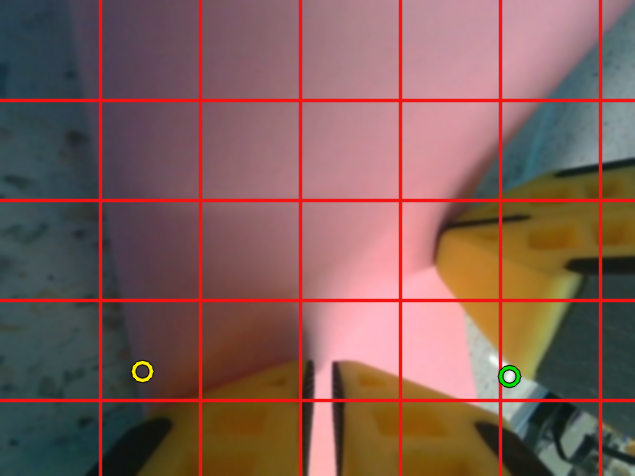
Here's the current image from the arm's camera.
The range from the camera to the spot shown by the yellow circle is 6.5 cm.
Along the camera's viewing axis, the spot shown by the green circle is 22.1 cm out.
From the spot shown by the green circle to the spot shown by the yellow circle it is 21.8 cm.
